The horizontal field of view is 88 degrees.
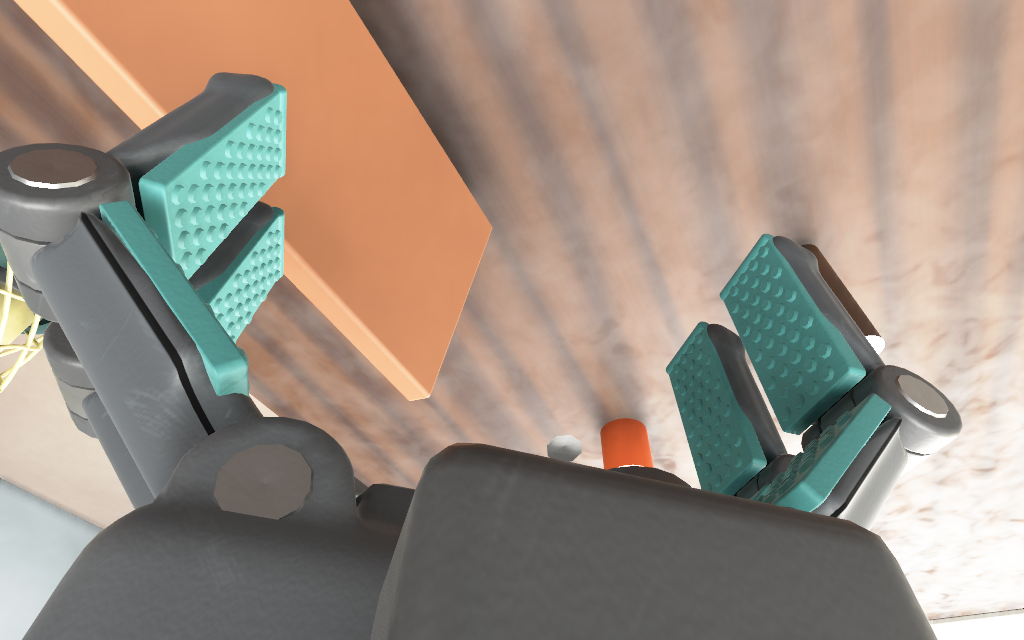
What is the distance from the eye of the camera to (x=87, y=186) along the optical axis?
0.227ft

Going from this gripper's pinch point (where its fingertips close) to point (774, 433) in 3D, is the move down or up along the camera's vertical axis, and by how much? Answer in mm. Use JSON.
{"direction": "down", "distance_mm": 43}

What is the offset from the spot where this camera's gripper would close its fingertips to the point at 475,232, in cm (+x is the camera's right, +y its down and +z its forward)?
(-1.9, -2.9, 14.2)

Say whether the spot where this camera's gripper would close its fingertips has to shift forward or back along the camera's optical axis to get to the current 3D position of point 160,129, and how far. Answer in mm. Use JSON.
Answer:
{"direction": "back", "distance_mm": 50}

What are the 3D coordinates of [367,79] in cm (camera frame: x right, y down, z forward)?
(-6.1, -10.2, 22.4)

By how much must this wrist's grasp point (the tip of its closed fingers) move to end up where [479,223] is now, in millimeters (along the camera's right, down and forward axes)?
(-17, -35, 148)

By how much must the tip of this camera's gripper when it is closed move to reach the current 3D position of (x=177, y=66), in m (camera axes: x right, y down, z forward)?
(-0.094, -0.054, 0.014)

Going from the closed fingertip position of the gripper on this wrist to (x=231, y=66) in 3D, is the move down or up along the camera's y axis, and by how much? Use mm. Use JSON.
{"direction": "up", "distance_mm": 62}

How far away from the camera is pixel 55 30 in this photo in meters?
0.130

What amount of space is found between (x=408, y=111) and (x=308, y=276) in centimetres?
11.0

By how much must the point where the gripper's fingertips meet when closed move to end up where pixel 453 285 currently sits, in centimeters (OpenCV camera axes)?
(-2.7, 0.1, 11.3)

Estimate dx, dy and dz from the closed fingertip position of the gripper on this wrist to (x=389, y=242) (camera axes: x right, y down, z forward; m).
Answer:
(-0.050, -0.014, 0.079)

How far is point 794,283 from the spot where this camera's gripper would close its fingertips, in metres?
0.065

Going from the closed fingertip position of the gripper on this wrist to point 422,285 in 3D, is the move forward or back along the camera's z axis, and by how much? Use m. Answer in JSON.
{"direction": "forward", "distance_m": 0.092}

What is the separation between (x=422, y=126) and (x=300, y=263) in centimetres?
11.3

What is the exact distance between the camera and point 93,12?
132mm

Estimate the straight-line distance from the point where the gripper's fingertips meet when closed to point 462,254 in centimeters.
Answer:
12.9

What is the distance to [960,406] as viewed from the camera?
1.512 ft

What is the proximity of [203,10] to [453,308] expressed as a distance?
0.456 feet

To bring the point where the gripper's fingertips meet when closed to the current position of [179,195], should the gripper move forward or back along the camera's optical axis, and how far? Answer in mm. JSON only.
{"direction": "back", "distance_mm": 56}
